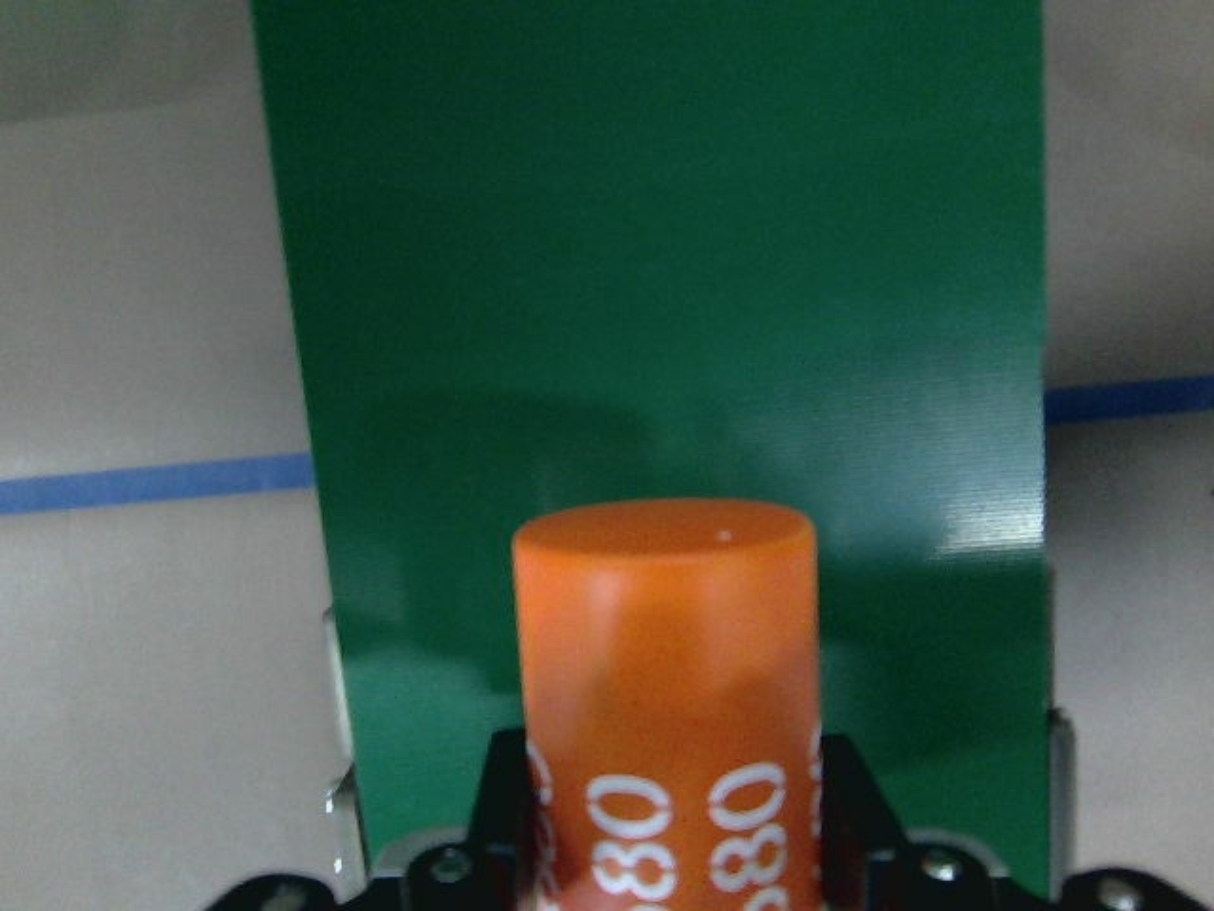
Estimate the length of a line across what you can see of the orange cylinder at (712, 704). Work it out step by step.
Physical span ≈ 4.7 cm
Edges: (526, 708), (819, 703)
Span in the image = sqrt((819 - 526)^2 + (708 - 703)^2) = 293 px
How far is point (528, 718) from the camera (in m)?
0.142
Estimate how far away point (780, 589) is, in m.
0.132
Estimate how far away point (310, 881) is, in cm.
10.7
